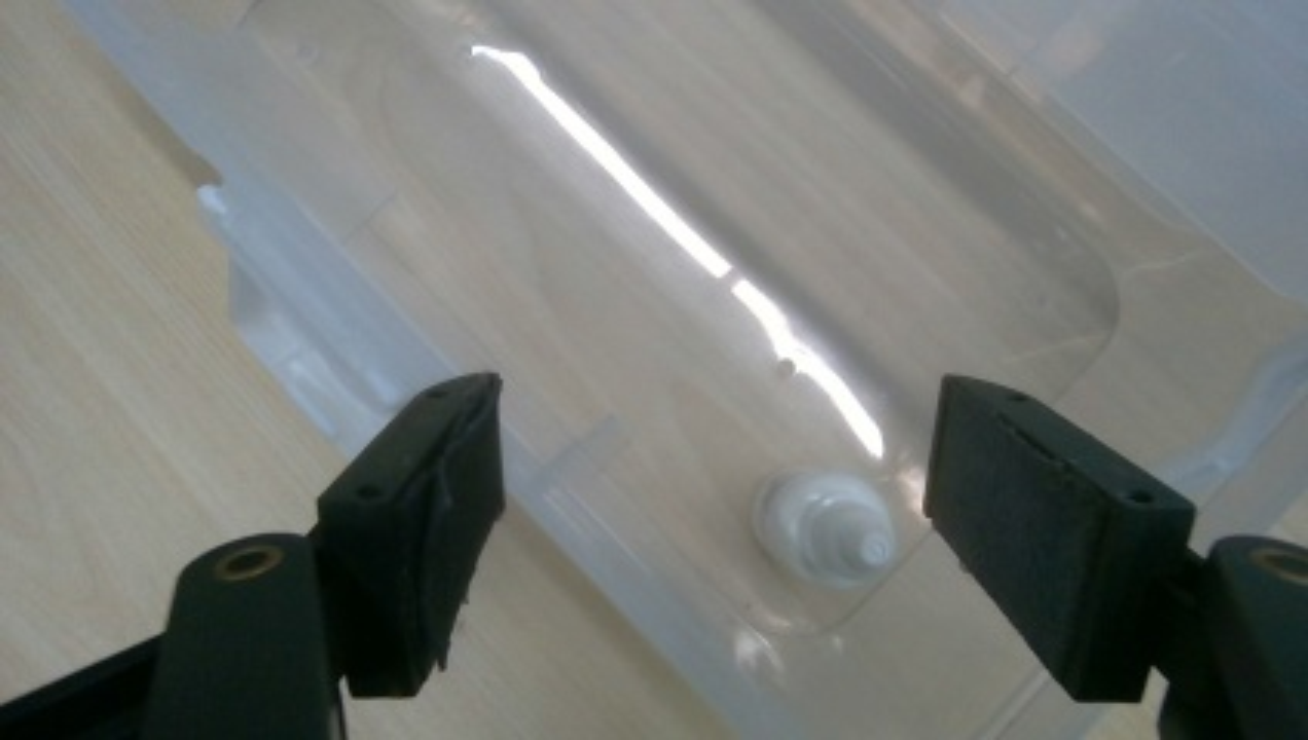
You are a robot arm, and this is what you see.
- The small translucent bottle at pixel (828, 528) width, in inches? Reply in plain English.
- That'd be about 1.8 inches.
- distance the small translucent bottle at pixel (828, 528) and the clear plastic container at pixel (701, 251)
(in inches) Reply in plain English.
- 4.1 inches
